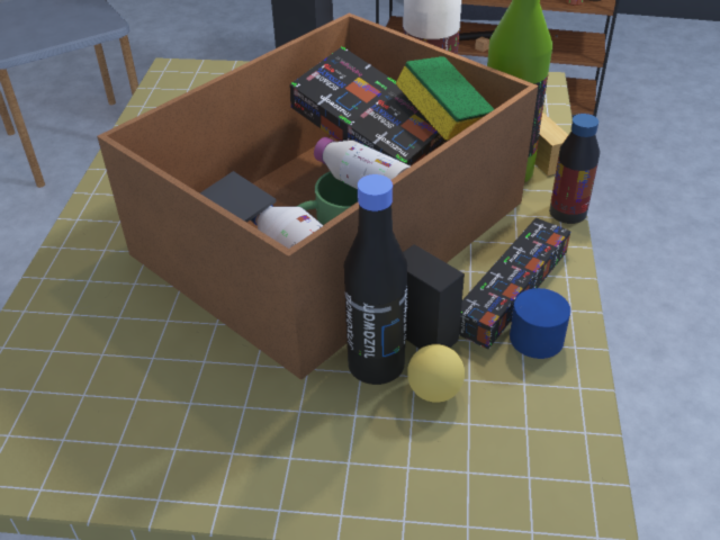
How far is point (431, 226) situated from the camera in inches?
35.77

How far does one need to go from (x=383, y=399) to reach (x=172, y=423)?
0.689 feet

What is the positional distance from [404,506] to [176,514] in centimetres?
20.5

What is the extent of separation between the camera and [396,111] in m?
0.98

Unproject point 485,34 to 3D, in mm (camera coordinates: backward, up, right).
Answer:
(-2670, 769, 409)

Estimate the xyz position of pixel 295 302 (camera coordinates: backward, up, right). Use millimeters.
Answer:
(-774, -30, -61)

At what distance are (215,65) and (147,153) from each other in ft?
1.51

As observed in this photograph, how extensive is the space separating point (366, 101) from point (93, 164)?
1.367ft

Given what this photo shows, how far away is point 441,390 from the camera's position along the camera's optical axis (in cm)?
78.9

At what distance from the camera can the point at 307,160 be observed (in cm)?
113.9

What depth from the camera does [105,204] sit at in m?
1.08

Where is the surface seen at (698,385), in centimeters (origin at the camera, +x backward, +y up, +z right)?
(-204.3, -28.8, 84.4)

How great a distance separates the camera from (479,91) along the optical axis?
1.00 m

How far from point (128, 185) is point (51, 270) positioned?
17.3 centimetres

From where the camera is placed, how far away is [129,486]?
0.76m

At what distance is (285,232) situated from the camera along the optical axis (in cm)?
89.3

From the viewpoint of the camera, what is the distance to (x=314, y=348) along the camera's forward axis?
83.8cm

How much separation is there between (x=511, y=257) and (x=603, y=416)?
0.21 meters
